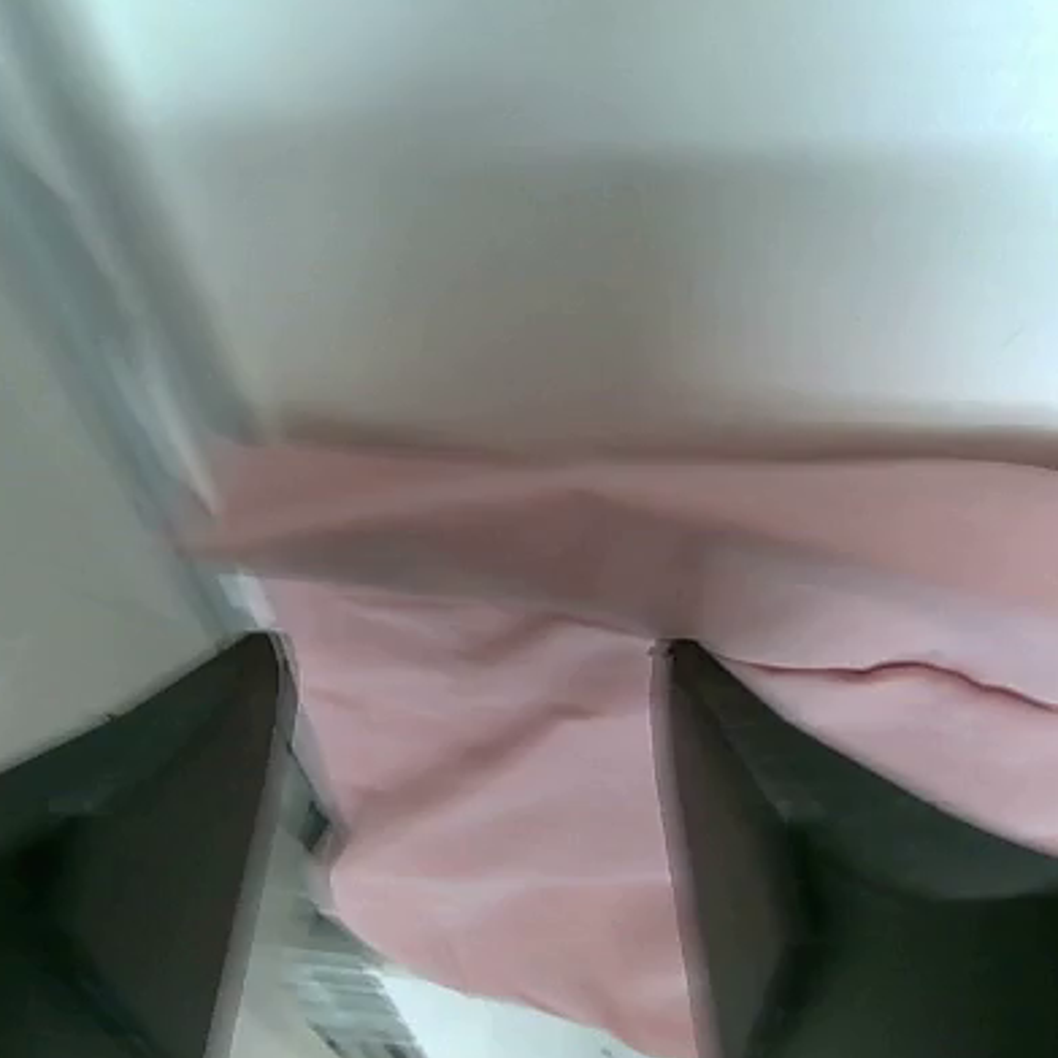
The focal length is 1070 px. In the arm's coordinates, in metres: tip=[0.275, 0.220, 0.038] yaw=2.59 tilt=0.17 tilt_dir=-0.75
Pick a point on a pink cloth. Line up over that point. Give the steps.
Pink cloth: at (880, 612)
Spot straight below the gripper: (485, 578)
Gap right in the picture ≈ 0.055 m
Gap up in the picture ≈ 0.007 m (as if seen from straight overhead; perspective puts the point's pixel below the landing spot)
Picture right, in the arm's axes = (cos(yaw), sin(yaw)) = (cos(2.59), sin(2.59)) = (-0.852, 0.524)
Picture up, in the arm's axes = (-sin(yaw), cos(yaw)) = (-0.524, -0.852)
Move = gap right * picture right + gap up * picture up = 0.055 * (-0.852, 0.524) + 0.007 * (-0.524, -0.852) = (-0.051, 0.023) m
New position = tip + move = (0.275, 0.220) + (-0.051, 0.023) = (0.224, 0.243) m
Distance to move = sqrt((-0.051)^2 + 0.023^2) = 0.056 m
Already lined up (within 0.02 m)? 0.056 >= 0.02, so no
